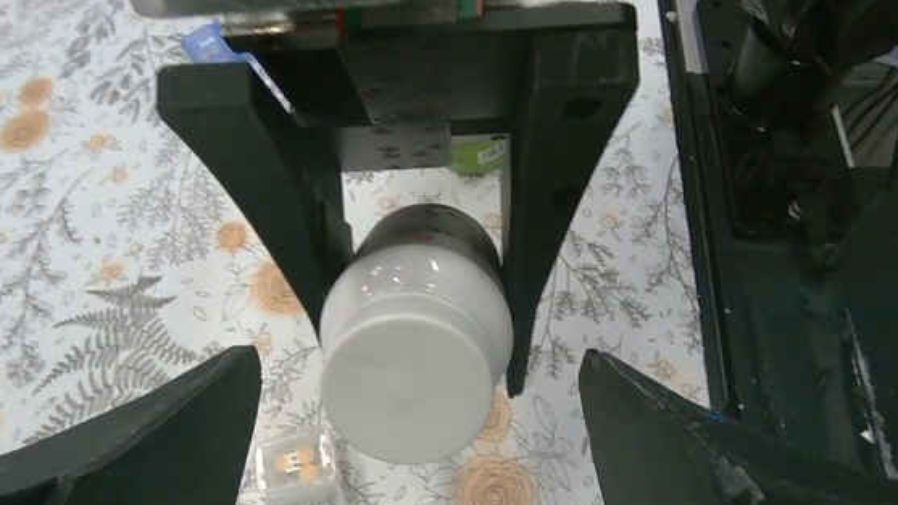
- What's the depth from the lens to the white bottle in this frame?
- 0.13 m
